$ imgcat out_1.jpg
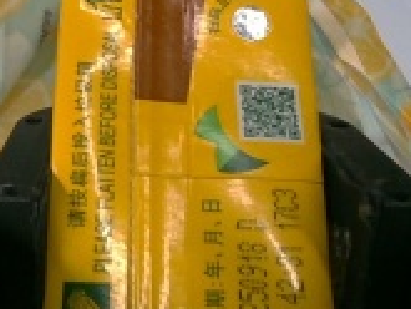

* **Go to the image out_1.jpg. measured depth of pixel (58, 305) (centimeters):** 7
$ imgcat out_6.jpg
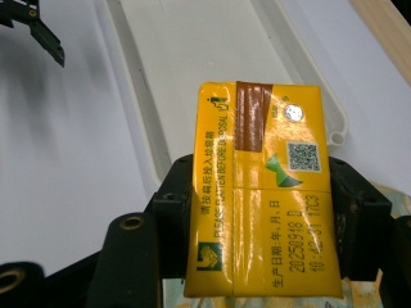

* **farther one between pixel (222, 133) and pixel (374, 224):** pixel (222, 133)
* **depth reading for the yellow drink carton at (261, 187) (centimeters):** 8
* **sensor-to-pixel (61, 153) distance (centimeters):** 32
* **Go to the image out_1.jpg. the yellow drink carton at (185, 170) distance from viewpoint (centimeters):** 8
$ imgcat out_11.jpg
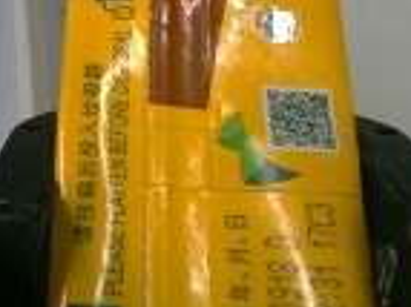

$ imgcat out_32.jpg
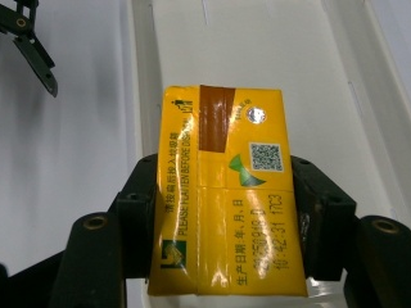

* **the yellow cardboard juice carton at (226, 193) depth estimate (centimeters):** 8
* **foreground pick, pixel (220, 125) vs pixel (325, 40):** pixel (220, 125)
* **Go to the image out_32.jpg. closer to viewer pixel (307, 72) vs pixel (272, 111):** pixel (272, 111)
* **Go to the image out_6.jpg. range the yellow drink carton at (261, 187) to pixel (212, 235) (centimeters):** 2
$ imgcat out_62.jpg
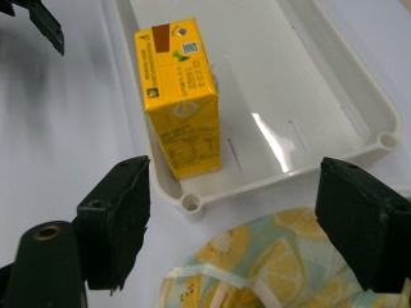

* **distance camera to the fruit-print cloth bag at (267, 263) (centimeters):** 15
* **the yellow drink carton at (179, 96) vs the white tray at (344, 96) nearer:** yellow drink carton
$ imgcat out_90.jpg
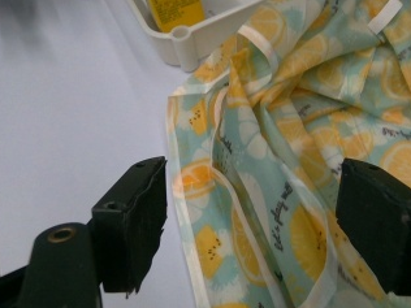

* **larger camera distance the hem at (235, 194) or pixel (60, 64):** pixel (60, 64)
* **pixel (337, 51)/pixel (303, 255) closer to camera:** pixel (303, 255)
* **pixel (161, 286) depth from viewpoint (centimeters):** 18
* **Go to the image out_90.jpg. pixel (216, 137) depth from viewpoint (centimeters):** 18
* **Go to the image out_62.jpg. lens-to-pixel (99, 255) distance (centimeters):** 7
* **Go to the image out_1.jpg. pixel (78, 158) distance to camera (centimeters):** 8
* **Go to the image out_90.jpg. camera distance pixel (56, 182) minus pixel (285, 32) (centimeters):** 6
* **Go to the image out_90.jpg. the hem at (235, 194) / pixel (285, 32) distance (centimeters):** 10
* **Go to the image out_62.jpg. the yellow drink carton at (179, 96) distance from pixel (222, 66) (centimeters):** 17
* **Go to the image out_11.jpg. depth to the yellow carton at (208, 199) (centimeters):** 8
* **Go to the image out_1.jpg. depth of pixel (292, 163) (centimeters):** 9
